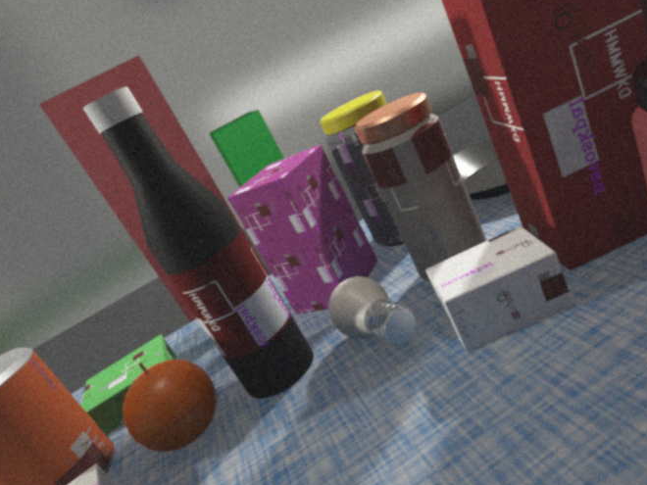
At what distance from the camera does the bottle seen at x=205, y=255 appear?
Answer:
Close to 32.4 cm.
Does the gap between the lens and the bulb seen at x=370, y=313 exceed 80 cm? True or false?
Answer:
False
Give the depth of point x=12, y=371 relative to the camera.
Answer:
Maybe 33.8 cm.
What's the camera-distance offset of the box seen at x=304, y=228 beyond point x=431, y=150?
Answer:
The box seen at x=304, y=228 is 6.2 cm farther back.
For this image, is the camera closer to point x=553, y=140 or not, when compared with point x=486, y=144? True or false?
Answer:
True
